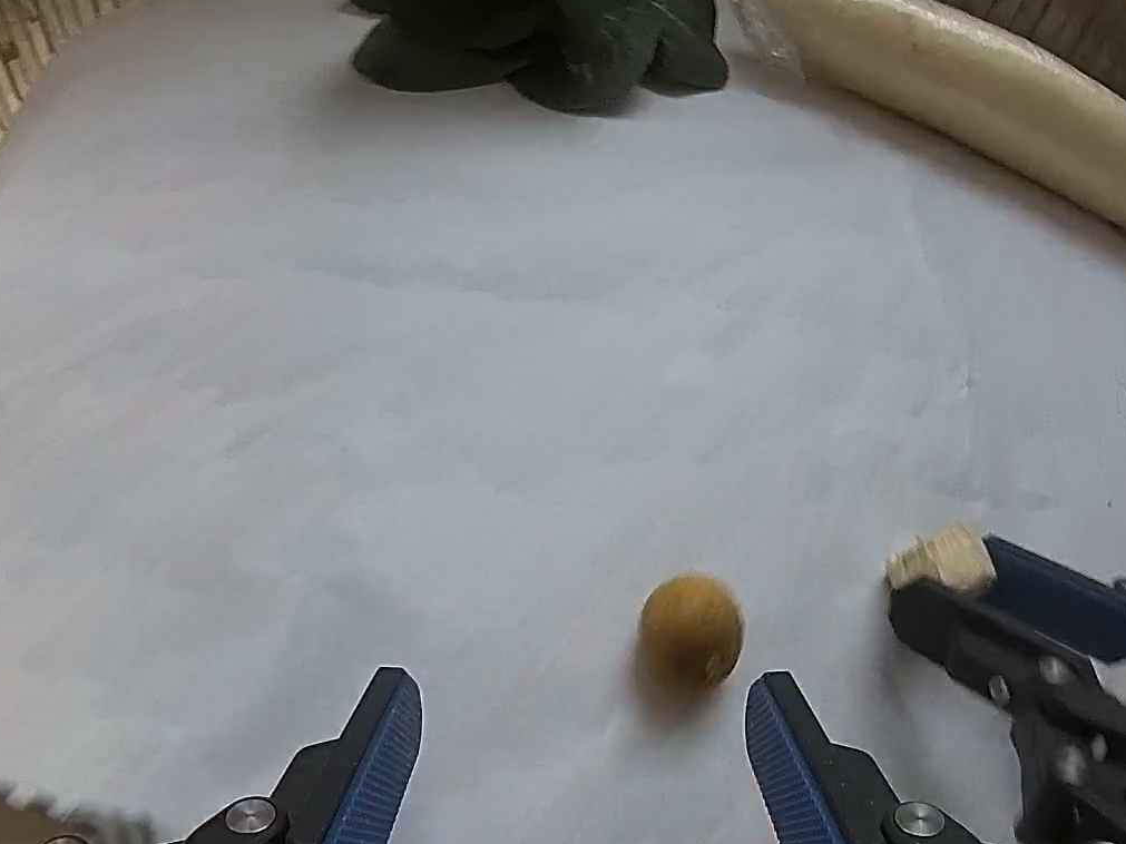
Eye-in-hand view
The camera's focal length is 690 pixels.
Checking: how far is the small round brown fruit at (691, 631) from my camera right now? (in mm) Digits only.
138
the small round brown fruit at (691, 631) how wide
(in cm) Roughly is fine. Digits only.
2
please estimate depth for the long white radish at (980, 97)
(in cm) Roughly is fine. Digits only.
23
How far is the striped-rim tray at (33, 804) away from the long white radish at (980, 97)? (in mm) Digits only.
405
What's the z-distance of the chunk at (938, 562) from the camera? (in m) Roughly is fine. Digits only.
0.15
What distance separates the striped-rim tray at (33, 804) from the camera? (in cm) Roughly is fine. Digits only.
9
